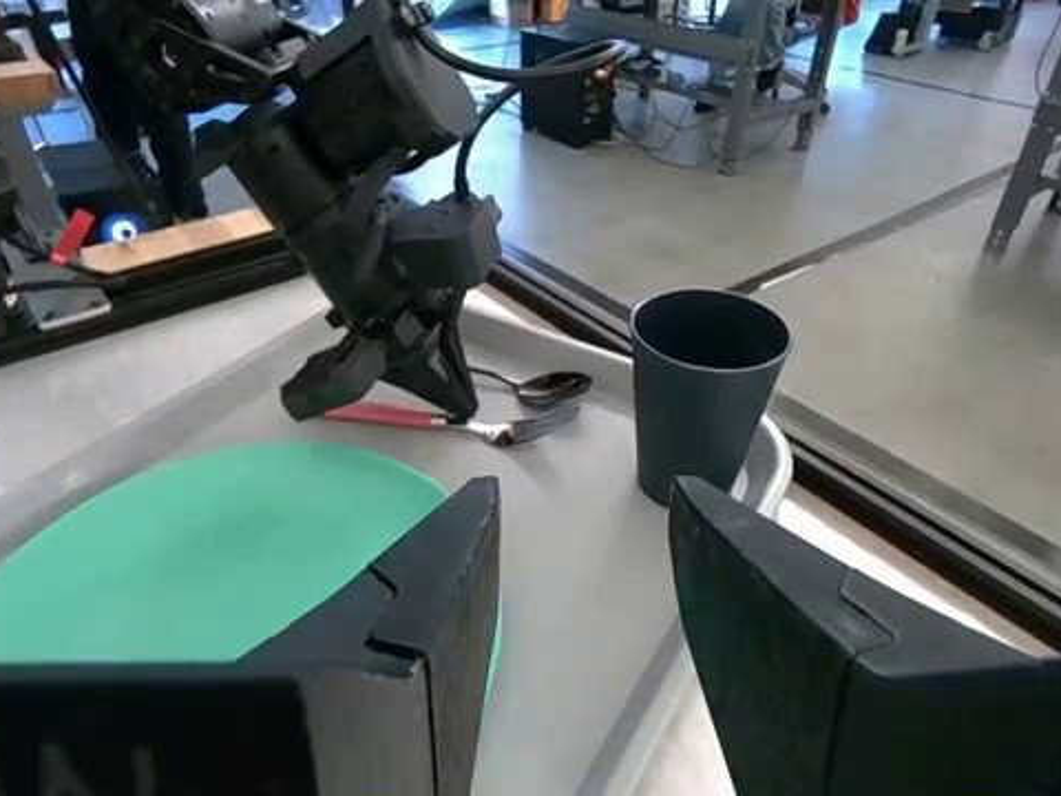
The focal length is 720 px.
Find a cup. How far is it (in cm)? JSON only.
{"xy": [710, 339], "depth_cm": 39.7}
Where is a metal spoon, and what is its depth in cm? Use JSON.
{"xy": [553, 388], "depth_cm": 49.0}
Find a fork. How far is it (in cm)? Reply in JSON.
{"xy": [505, 434], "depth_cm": 45.7}
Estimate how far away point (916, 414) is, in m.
1.808
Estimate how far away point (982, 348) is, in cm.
206.5
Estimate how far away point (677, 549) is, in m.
0.099
